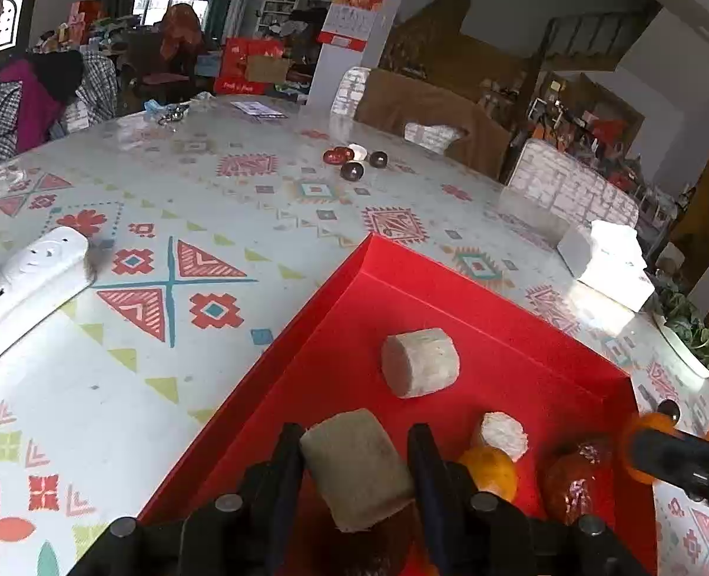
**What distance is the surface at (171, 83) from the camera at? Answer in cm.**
Approximately 247.2 centimeters.

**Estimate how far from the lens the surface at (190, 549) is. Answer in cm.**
Approximately 5.4 centimeters.

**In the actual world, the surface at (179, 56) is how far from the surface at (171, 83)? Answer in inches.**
Approximately 15.8 inches.

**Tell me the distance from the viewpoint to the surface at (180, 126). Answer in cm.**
Approximately 46.5 centimeters.

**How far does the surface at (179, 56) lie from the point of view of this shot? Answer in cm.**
Approximately 257.1 centimeters.

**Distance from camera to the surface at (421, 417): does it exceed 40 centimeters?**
No.

